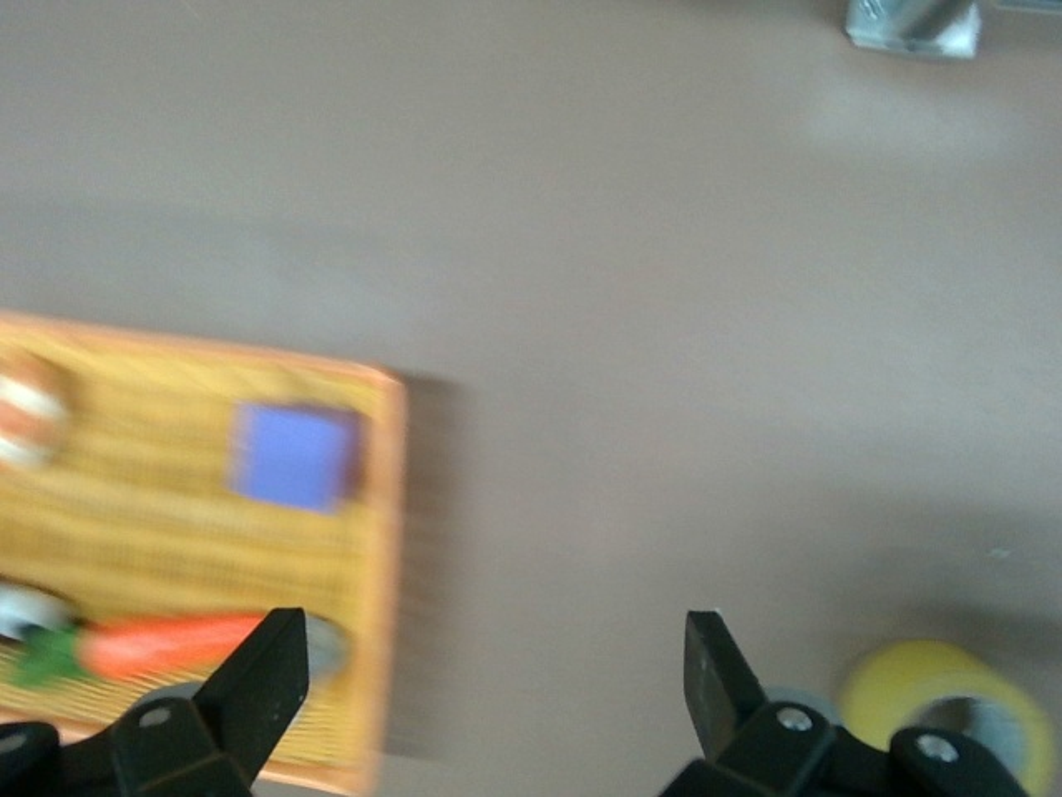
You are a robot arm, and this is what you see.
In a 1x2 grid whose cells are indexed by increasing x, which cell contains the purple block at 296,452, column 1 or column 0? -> column 0
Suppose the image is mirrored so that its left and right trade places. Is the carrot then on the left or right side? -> right
